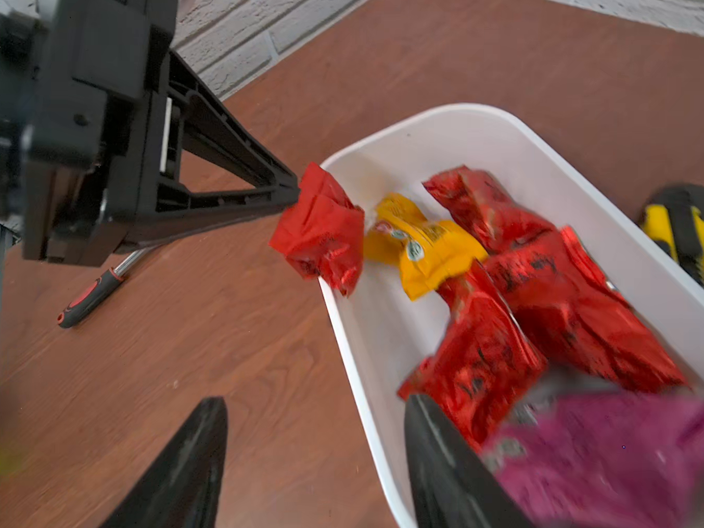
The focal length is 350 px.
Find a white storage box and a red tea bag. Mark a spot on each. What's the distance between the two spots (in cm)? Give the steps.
White storage box: pixel (377, 337), depth ≈ 25.1 cm
Red tea bag: pixel (318, 235), depth ≈ 17.6 cm
Offset in the image plane ≈ 8.3 cm
Depth offset = 25.1 − 17.6 = 7.5 cm
Total distance = √(offset in the image plane² + depth offset²) = √(8.3² + 7.5²) = 11.2 cm
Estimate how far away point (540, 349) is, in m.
0.195
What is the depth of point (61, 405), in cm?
30.9
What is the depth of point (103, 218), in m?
0.107
